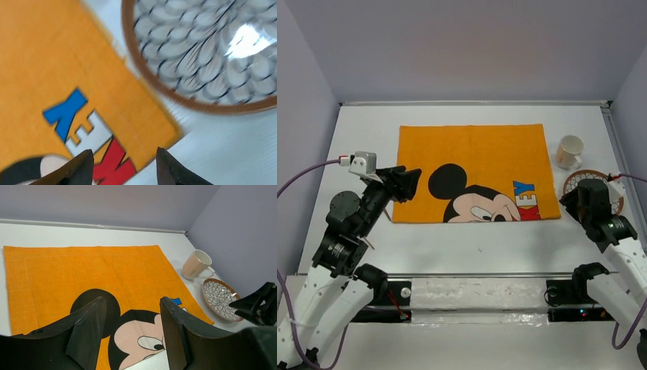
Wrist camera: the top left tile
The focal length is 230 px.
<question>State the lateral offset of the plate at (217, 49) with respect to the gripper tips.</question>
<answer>That's 8.9 cm to the right.</answer>
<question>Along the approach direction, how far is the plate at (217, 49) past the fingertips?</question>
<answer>About 11.7 cm, forward only.</answer>
